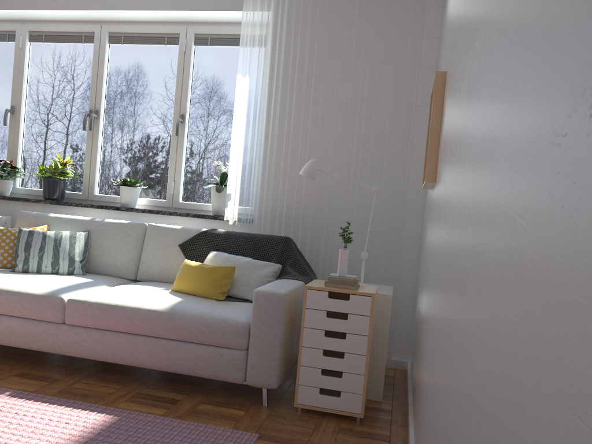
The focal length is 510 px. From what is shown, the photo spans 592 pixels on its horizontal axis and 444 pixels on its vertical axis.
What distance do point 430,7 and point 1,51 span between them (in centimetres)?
363

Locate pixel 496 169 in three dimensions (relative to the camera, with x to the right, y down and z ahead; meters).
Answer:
(0.30, -0.09, 0.76)

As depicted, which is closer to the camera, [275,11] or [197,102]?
[275,11]

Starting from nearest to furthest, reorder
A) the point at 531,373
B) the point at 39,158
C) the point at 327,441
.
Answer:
the point at 531,373
the point at 327,441
the point at 39,158

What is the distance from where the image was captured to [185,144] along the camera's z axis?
4103mm

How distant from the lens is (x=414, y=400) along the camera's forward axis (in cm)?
244

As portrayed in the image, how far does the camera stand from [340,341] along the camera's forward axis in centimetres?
252

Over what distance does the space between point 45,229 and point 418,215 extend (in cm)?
262

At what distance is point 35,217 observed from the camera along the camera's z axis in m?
3.75

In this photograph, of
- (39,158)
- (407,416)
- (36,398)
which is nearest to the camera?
(36,398)

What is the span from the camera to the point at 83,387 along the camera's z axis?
2.65 meters

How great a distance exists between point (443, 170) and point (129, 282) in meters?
2.36

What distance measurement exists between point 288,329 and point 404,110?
1723 mm

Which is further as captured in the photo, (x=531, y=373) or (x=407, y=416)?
(x=407, y=416)

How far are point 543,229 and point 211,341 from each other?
2.31 meters

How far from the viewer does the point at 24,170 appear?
4443 millimetres

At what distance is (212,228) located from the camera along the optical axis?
3819 mm

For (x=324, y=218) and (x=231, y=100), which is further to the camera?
(x=231, y=100)

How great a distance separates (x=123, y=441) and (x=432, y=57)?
9.71 ft

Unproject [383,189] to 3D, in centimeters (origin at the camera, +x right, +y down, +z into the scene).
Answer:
(60, -28, 351)

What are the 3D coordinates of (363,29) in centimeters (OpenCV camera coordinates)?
(46, -138, 350)

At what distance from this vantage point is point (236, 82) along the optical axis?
404 centimetres

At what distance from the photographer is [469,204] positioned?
1.06m
